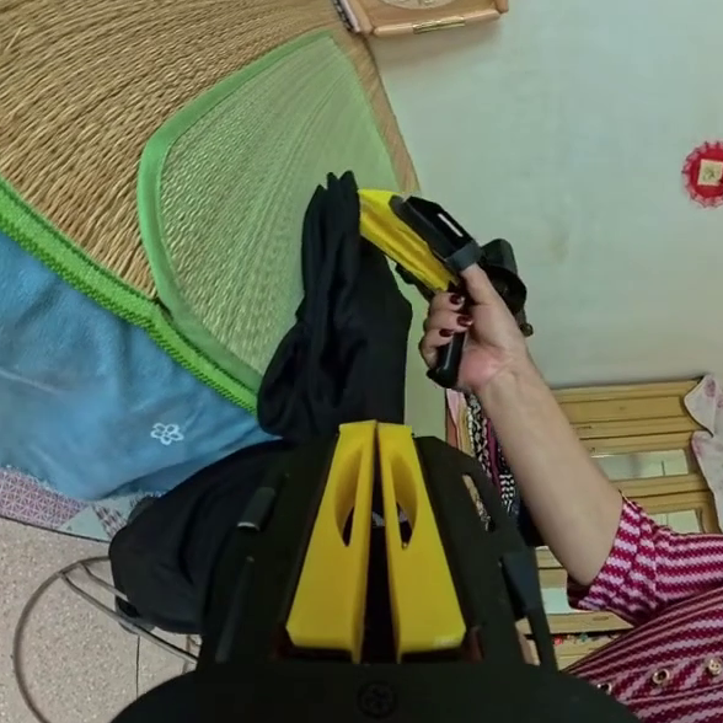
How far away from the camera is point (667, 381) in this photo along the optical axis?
178.4 cm

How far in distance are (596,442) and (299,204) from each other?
2.129 metres

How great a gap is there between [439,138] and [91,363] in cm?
119.3

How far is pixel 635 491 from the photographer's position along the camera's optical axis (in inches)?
60.36

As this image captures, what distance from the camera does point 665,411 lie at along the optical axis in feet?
5.427

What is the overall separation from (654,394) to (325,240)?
2379mm

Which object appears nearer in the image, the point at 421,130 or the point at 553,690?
the point at 553,690

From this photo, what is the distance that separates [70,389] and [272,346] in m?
0.150

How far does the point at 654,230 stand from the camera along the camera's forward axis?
106.4 centimetres

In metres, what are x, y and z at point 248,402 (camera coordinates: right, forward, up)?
(-0.076, 0.228, -0.026)

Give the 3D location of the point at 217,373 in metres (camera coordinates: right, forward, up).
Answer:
(-0.089, 0.206, -0.005)

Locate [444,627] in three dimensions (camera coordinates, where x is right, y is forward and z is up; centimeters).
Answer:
(1.6, 5.2, -5.0)

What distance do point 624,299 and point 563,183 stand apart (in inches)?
28.08

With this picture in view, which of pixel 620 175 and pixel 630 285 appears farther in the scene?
pixel 630 285

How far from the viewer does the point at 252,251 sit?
0.268 metres

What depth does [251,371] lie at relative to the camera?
23.5cm

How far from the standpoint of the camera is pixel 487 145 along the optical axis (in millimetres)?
1005

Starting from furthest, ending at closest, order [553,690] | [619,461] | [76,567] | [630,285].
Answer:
[619,461]
[630,285]
[76,567]
[553,690]

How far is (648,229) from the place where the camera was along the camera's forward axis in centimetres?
107.1

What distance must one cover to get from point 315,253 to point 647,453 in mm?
2263

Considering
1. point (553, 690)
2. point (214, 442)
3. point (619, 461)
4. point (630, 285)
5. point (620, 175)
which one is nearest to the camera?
point (553, 690)

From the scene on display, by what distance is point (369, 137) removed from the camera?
27.39 inches

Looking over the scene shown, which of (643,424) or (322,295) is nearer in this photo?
(322,295)
